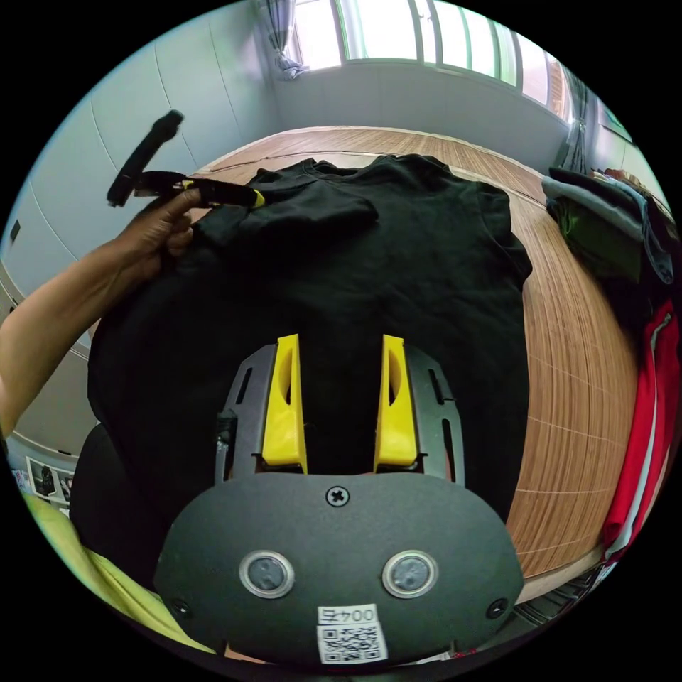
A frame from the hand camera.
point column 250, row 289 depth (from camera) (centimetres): 21
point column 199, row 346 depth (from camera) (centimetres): 18
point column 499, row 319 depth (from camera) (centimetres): 16
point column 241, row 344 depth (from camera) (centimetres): 18
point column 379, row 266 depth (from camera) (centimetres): 20
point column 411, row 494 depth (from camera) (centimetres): 4
